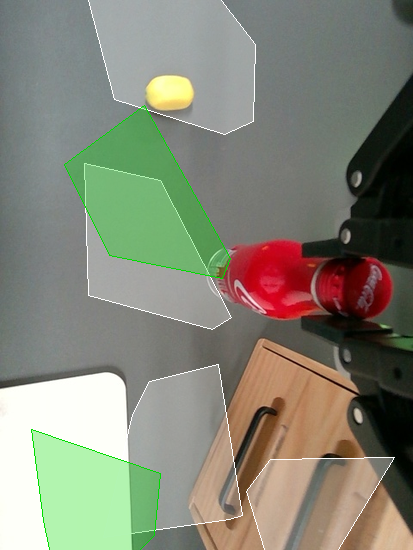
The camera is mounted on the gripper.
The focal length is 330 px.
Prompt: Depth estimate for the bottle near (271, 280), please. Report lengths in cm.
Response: About 18.6 cm.

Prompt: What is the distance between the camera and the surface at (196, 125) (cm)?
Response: About 59.0 cm.

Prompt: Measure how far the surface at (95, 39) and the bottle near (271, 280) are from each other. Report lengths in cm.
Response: About 54.3 cm.

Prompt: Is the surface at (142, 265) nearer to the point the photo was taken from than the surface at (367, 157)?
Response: Nope.

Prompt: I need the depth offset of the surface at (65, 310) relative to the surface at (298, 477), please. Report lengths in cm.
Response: About 7.9 cm.

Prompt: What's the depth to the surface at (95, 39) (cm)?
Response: About 51.9 cm.

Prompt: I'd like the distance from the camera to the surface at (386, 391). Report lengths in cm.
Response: About 8.1 cm.

